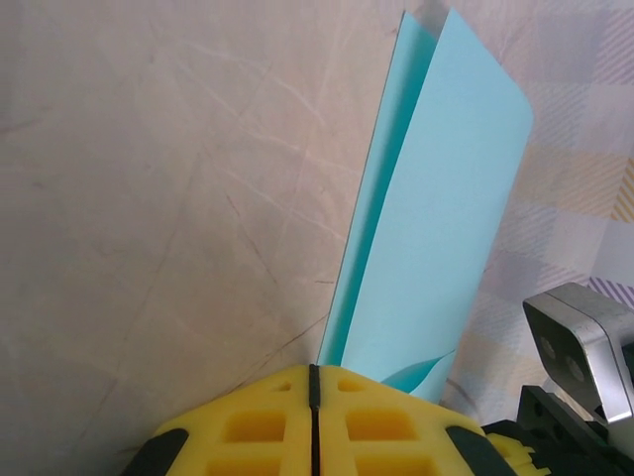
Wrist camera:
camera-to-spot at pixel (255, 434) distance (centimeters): 7.0
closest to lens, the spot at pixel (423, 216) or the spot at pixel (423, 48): spot at pixel (423, 48)
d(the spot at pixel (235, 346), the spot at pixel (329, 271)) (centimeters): 2.7
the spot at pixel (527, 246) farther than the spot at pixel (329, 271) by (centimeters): 12.9
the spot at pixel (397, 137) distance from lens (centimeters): 9.4
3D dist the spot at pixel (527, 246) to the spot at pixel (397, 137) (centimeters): 16.3
